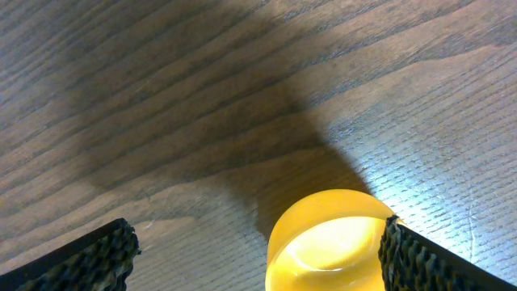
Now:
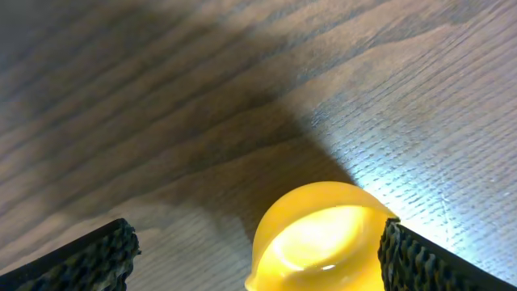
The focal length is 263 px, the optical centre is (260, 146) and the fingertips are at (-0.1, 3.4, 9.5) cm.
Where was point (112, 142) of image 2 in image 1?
[158, 134]
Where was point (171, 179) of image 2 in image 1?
[211, 172]
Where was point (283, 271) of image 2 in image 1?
[297, 270]
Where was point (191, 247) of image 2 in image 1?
[221, 238]
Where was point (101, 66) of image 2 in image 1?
[156, 63]
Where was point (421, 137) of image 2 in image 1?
[453, 153]
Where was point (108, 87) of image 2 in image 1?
[160, 83]
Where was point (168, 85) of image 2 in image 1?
[215, 85]
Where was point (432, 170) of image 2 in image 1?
[462, 187]
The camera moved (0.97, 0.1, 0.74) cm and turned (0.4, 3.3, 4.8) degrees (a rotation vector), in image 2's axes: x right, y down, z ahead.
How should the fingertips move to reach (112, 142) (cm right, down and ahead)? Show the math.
Same point in image 1: (158, 134)
Lens distortion: small
With the camera's turn undone = (158, 134) rotated by (-0.4, -3.3, -4.8) degrees = (140, 145)
Parallax in x = 140 - 112 = 28 px
Pixels from centre = 140 - 260 = -120 px
Depth = (focal length * move right - pixels from centre * move ahead) / parallax = (263 * 0.97 - (-120) * 0.74) / 28 = (255.11 - (-88.8)) / 28 = 343.91 / 28 = 12.3 cm
Right of the camera = (x - centre x) * depth / focal length = (112 - 260) * 12.3 / 263 = -6.9 cm
Down from the camera = (y - centre y) * depth / focal length = (142 - 146) * 12.3 / 263 = -0.2 cm
Offset = (right, down, depth) - fingertips = (-6.9, -0.2, 12.3) - (-0.1, 3.4, 9.5) = (-6.8, -3.6, 2.8) cm
Between the fingers? no
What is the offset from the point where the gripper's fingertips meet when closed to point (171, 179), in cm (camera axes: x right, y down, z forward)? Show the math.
Same point in image 1: (211, 172)
Lens distortion: small
With the camera's turn undone = (211, 172) rotated by (-0.4, -3.3, -4.8) degrees = (198, 179)
Parallax in x = 198 - 171 = 27 px
Pixels from centre = 198 - 260 = -62 px
Depth = (focal length * move right - pixels from centre * move ahead) / parallax = (263 * 0.97 - (-62) * 0.74) / 27 = (255.11 - (-45.88)) / 27 = 300.99 / 27 = 11.1 cm
Right of the camera = (x - centre x) * depth / focal length = (171 - 260) * 11.1 / 263 = -3.8 cm
Down from the camera = (y - centre y) * depth / focal length = (179 - 146) * 11.1 / 263 = 1.4 cm
Offset = (right, down, depth) - fingertips = (-3.8, 1.4, 11.1) - (-0.1, 3.4, 9.5) = (-3.7, -2.0, 1.6) cm
Between the fingers? no
